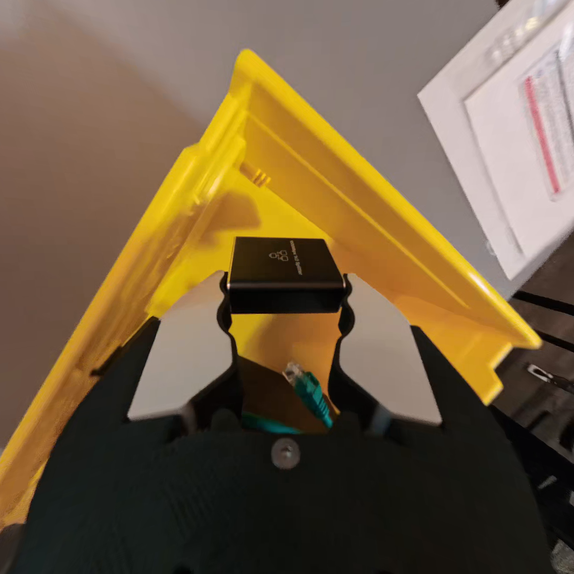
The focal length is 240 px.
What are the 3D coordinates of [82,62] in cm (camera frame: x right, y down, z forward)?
(-11.7, -12.9, 13.8)

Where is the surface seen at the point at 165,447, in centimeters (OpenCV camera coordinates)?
(-2.6, 3.4, 5.1)

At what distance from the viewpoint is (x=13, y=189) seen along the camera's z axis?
0.147m

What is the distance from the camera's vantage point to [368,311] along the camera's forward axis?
0.321ft

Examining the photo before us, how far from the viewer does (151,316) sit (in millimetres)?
183

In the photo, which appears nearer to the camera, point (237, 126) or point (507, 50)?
point (237, 126)

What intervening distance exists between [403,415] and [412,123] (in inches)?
8.67

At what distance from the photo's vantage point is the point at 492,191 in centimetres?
22.7

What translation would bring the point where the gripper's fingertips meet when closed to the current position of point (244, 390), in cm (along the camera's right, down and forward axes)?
(-2.9, 7.9, 2.1)

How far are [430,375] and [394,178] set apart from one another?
181 mm

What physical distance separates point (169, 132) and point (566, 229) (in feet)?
1.301

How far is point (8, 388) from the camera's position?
7.09 inches

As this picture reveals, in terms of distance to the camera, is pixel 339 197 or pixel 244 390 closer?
pixel 339 197

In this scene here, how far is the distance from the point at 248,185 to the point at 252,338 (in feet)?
0.414

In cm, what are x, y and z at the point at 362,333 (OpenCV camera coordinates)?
(2.7, 1.7, 8.7)

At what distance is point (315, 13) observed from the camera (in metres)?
0.157

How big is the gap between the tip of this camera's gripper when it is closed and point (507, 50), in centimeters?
25.6

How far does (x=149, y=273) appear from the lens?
0.110 meters

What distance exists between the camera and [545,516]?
119.1cm

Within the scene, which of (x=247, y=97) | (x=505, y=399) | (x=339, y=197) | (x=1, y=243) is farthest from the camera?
(x=505, y=399)

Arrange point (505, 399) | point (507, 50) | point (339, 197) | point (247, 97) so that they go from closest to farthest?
point (247, 97) → point (339, 197) → point (507, 50) → point (505, 399)

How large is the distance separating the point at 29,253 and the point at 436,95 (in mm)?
316

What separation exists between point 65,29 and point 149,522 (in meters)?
0.226

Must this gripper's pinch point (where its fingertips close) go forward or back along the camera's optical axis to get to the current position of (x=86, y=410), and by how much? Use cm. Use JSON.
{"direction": "back", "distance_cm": 8.4}

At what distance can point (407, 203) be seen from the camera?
0.330 feet

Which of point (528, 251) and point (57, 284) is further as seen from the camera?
point (528, 251)

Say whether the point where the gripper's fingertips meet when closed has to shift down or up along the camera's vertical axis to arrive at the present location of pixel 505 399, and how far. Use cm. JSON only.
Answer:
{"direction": "down", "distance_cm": 73.7}
